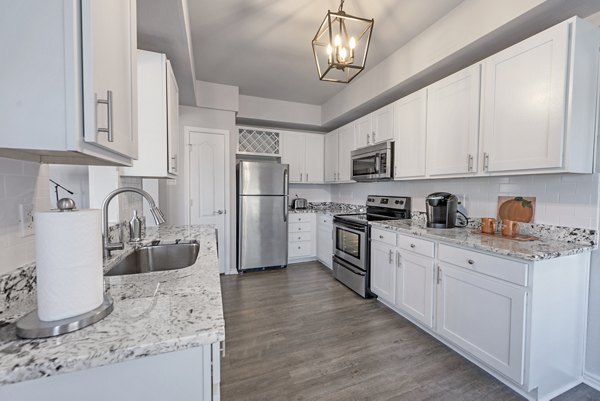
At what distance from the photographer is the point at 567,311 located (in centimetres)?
164

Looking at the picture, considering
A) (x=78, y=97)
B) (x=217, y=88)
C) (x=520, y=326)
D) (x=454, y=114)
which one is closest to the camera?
(x=78, y=97)

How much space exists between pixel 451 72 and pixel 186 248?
285 centimetres

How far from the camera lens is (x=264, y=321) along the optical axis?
2.48 metres

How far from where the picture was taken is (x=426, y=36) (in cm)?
240

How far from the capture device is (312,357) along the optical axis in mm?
1964

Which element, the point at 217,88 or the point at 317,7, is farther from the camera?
the point at 217,88

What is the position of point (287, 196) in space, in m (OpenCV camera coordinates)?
(-0.19, -0.06, 4.04)

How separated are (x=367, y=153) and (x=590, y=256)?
2212 mm

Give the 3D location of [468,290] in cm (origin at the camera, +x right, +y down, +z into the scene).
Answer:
(119, 63, 184)

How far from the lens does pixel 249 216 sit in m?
3.88

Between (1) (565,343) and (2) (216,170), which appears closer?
(1) (565,343)

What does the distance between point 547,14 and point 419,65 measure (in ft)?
3.03

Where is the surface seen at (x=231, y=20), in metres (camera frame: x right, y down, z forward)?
(-0.61, -1.61, 2.33)

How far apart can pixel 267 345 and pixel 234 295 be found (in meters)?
1.09

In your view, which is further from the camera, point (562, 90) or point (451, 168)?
point (451, 168)

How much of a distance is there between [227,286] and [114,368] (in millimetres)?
2860

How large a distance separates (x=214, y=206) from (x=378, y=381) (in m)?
2.94

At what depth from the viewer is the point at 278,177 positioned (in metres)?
3.99

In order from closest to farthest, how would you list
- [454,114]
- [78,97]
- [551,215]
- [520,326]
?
[78,97], [520,326], [551,215], [454,114]

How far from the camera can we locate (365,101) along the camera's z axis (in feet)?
11.0

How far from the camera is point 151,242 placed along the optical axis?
1.78 metres

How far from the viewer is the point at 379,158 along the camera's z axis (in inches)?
125
